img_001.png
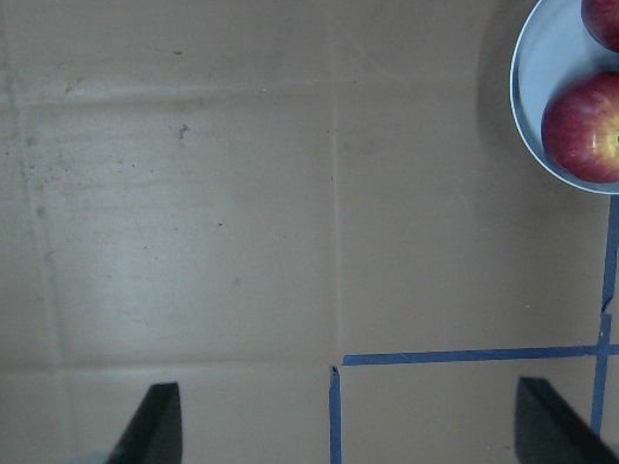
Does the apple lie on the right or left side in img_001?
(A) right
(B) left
A
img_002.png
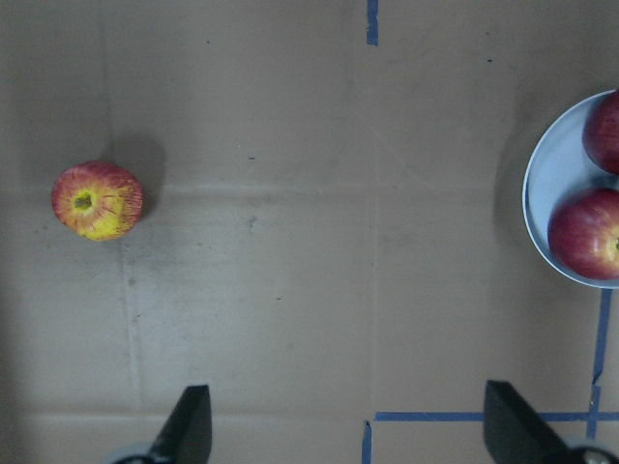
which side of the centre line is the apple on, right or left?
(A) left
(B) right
A
